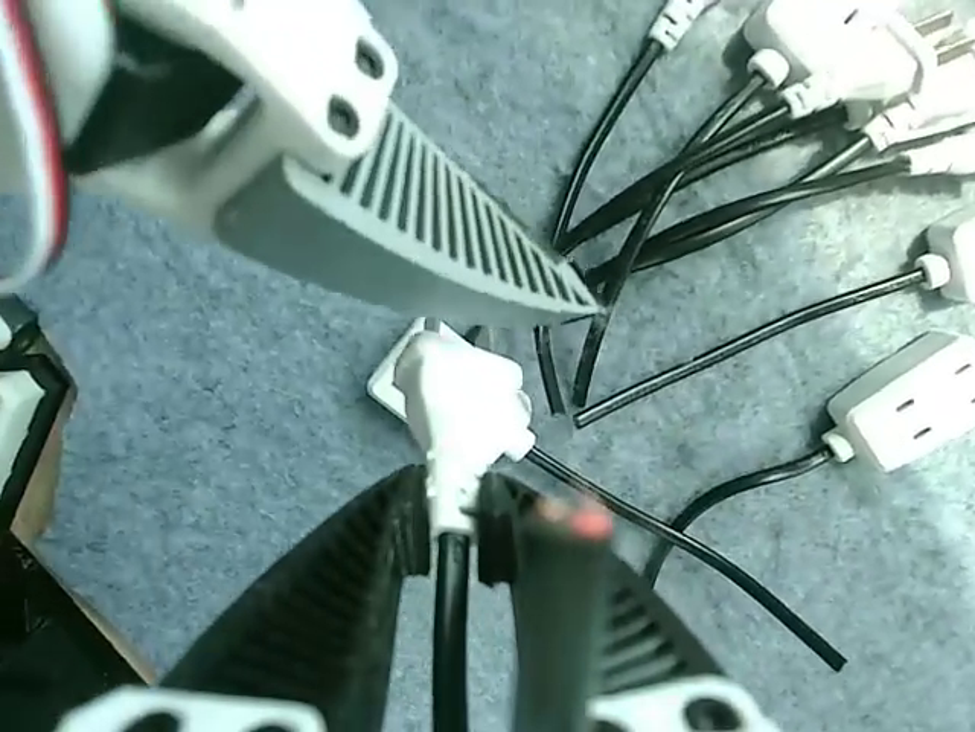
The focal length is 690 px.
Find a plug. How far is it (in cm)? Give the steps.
Pixel: (911, 404)
Opposite edges: (882, 363), (937, 448)
Size in the image = √((937 - 882)² + (448 - 363)²) = 101 px
Actual size ≈ 3.3 cm
Distance from the camera = focal length · actual size / size in the image = 690 · 3.3 / 101 = 22.5 cm
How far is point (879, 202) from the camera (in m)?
0.235
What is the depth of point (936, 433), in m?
0.232
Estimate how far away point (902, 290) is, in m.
0.241
